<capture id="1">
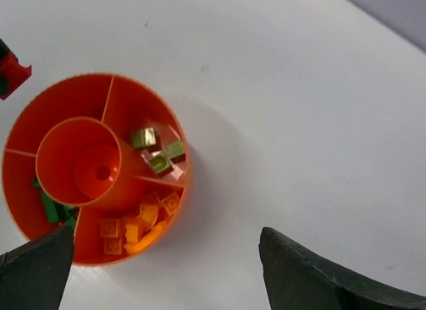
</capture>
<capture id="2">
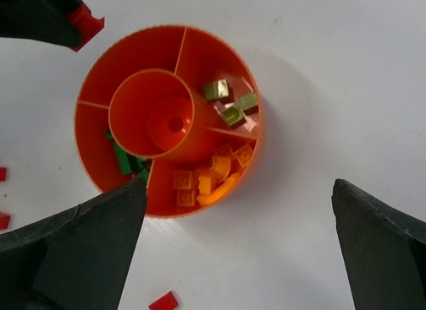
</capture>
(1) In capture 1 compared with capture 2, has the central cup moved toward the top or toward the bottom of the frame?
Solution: toward the bottom
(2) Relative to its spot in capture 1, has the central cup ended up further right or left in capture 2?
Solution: right
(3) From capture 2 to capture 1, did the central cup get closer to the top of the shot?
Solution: no
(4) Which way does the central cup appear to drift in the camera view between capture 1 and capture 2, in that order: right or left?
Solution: right
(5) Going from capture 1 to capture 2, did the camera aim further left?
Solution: yes
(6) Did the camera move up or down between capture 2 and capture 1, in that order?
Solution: up
